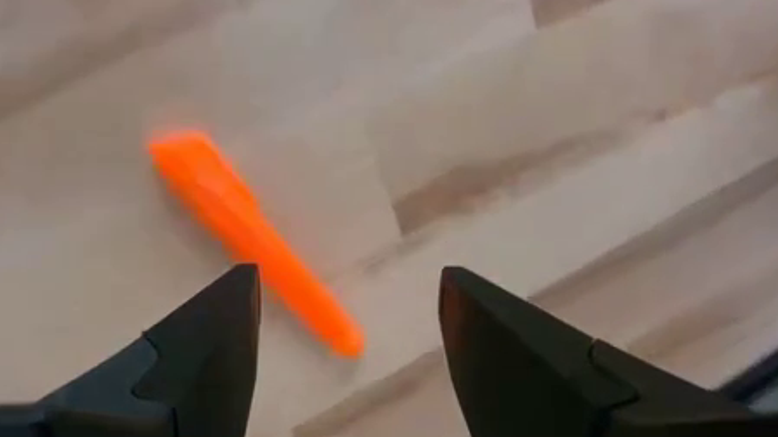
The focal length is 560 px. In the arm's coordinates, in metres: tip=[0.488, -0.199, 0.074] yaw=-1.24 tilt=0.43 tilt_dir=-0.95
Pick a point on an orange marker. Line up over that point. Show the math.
Orange marker: at (194, 169)
Spot straight below the gripper: (268, 225)
Gap right in the image ≈ -0.020 m
Gap up in the image ≈ 0.019 m
Image right, in the arm's axes = (cos(yaw), sin(yaw)) = (cos(-1.24), sin(-1.24)) = (0.325, -0.946)
Image up, in the arm's axes = (-sin(yaw), cos(yaw)) = (0.946, 0.325)
Move = gap right * image right + gap up * image up = -0.020 * (0.325, -0.946) + 0.019 * (0.946, 0.325) = (0.011, 0.025) m
New position = tip + move = (0.488, -0.199) + (0.011, 0.025) = (0.499, -0.174) m
Distance to move = sqrt(0.011^2 + 0.025^2) = 0.027 m
Lined up to begin with (within 0.02 m)? 0.027 >= 0.02, so no
